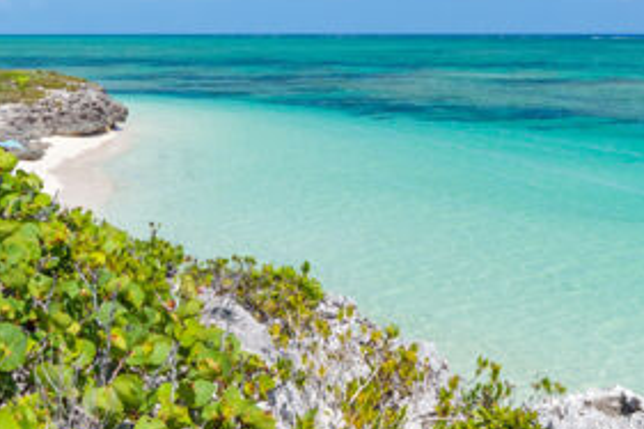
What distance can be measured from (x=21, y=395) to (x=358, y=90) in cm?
4574

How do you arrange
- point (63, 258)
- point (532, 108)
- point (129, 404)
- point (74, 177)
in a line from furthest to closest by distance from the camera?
1. point (532, 108)
2. point (74, 177)
3. point (63, 258)
4. point (129, 404)

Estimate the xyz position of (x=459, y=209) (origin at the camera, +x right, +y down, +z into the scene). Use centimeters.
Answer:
(311, -7, 1747)

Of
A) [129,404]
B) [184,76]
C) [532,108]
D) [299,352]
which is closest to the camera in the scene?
[129,404]

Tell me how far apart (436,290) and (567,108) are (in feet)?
90.2

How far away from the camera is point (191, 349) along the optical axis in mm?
2914

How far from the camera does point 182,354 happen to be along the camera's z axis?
2941mm

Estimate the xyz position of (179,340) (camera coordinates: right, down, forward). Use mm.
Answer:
(-552, 491, 2927)

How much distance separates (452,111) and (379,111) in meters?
3.41

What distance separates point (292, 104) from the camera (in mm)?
39266

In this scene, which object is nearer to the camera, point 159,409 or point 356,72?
point 159,409

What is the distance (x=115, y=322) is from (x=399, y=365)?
3911 mm

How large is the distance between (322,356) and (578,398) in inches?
95.5

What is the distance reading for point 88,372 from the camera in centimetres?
270

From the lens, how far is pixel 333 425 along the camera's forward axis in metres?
4.86

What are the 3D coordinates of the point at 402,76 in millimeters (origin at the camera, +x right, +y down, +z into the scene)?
(6096, -10338, 59868)

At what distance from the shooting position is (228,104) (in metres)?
39.1

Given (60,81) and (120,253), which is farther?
(60,81)

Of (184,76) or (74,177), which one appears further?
(184,76)

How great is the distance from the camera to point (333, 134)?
29.0m

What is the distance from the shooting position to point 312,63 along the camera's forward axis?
79.5 meters

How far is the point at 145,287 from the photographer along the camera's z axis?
11.2 ft

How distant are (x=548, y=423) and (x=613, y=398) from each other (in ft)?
1.82
